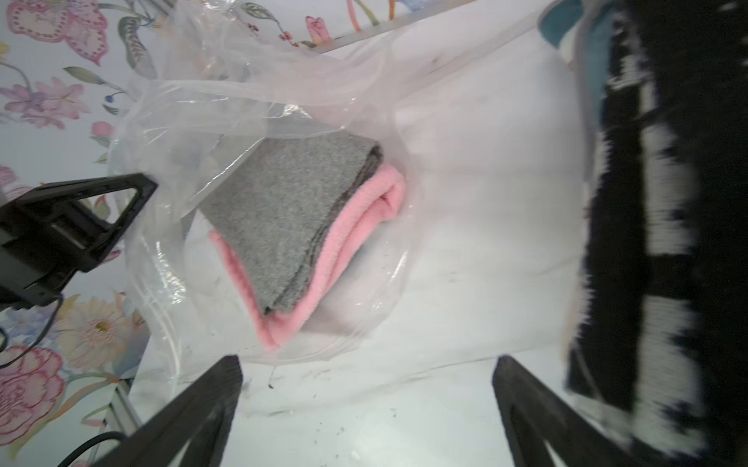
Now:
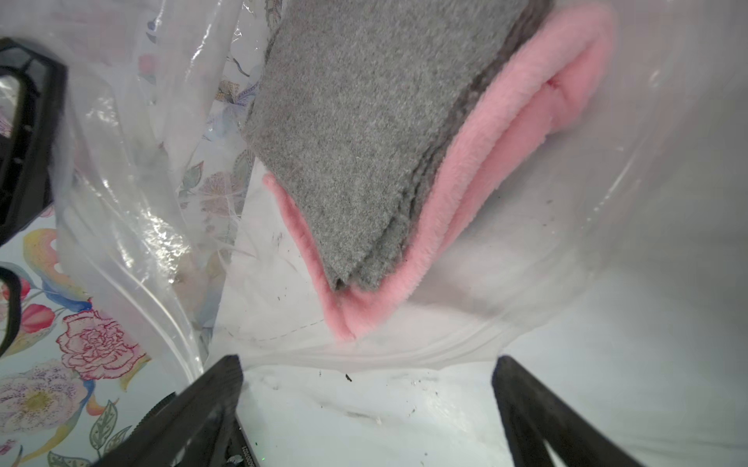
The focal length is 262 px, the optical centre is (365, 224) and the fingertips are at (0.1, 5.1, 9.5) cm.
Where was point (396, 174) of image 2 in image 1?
[302, 241]
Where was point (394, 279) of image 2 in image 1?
[301, 303]
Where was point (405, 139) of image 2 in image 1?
[308, 221]
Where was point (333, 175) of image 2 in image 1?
[265, 238]
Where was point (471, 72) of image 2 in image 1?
[340, 191]
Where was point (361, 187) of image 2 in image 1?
[283, 247]
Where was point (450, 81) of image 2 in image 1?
[330, 193]
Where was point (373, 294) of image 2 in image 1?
[289, 314]
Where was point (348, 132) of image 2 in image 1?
[276, 212]
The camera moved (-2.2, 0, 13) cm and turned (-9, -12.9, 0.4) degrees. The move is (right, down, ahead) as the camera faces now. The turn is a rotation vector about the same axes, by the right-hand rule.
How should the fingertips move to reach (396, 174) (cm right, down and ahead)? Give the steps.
Same point in image 1: (302, 241)
Lens distortion: small
Corrected for the turn = (302, 241) rotated by (9, 12.9, -0.4) degrees = (362, 200)
Shift in x = 362 − 396 = -34 px
Pixels from centre = 362 − 365 = -3 px
Depth = (focal length × move right − pixels from centre × move ahead) / shift = (262 × (-2.2) − (-3) × 13) / (-34) = (-576.4 − (-39)) / (-34) = -537.4 / (-34) = 15.8 cm
Right of the camera ≈ 1.8 cm
Down from the camera ≈ -2.8 cm
From the fingertips = (right, down, depth) − fingertips = (1.8, -2.8, 15.8) − (0.1, 5.1, 9.5) = (1.7, -7.9, 6.3) cm
Between the fingers? no
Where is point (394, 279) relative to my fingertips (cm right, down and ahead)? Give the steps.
Same point in image 1: (301, 303)
Lens distortion: small
Corrected for the turn = (301, 303) rotated by (9, 12.9, -0.4) degrees = (363, 258)
Shift in x = 363 − 394 = -31 px
Pixels from centre = 363 − 365 = -2 px
Depth = (focal length × move right − pixels from centre × move ahead) / shift = (262 × (-2.2) − (-2) × 13) / (-31) = (-576.4 − (-26)) / (-31) = -550.4 / (-31) = 17.8 cm
Right of the camera ≈ 1.9 cm
Down from the camera ≈ 3.5 cm
From the fingertips = (right, down, depth) − fingertips = (1.9, 3.5, 17.8) − (0.1, 5.1, 9.5) = (1.8, -1.6, 8.3) cm
Between the fingers? no
